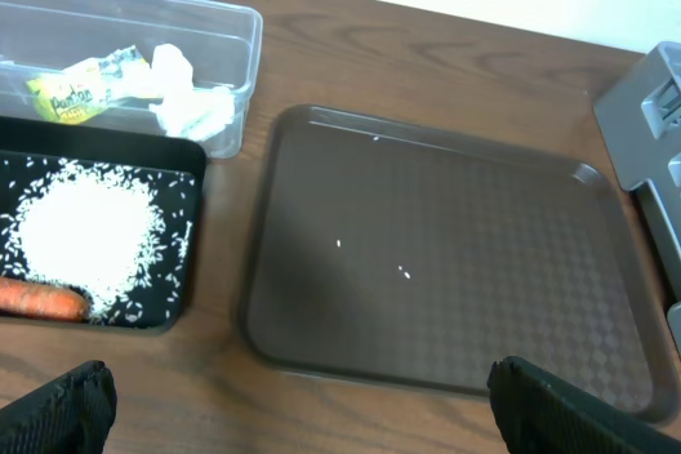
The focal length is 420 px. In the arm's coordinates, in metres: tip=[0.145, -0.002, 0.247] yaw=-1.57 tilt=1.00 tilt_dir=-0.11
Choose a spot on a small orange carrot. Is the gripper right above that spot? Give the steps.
Small orange carrot: pixel (26, 298)
Spot straight below the gripper: (244, 449)
Gap right in the image ≈ -0.179 m
Gap up in the image ≈ 0.102 m
Image right, in the arm's axes = (cos(yaw), sin(yaw)) = (cos(-1.57), sin(-1.57)) = (0.001, -1.000)
Image up, in the arm's axes = (-sin(yaw), cos(yaw)) = (1.000, 0.001)
Move = gap right × image right + gap up × image up = -0.179 × (0.001, -1.000) + 0.102 × (1.000, 0.001) = (0.102, 0.179) m
Target = tip + move = (0.145, -0.002) + (0.102, 0.179) = (0.247, 0.177) m
Distance to move = √(0.102² + 0.179²) = 0.206 m
Lined up (within 0.02 m)? 0.206 ≥ 0.02, so no
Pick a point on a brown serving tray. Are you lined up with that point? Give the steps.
Brown serving tray: pixel (444, 259)
Spot straight below the gripper: (244, 449)
Gap right in the image ≈ 0.187 m
Gap up in the image ≈ 0.172 m
Image right, in the arm's axes = (cos(yaw), sin(yaw)) = (cos(-1.57), sin(-1.57)) = (0.001, -1.000)
Image up, in the arm's axes = (-sin(yaw), cos(yaw)) = (1.000, 0.001)
Move = gap right × image right + gap up × image up = 0.187 × (0.001, -1.000) + 0.172 × (1.000, 0.001) = (0.172, -0.187) m
Target = tip + move = (0.145, -0.002) + (0.172, -0.187) = (0.317, -0.189) m
Distance to move = √(0.172² + (-0.187)²) = 0.254 m
Lined up (within 0.02 m)? 0.254 ≥ 0.02, so no
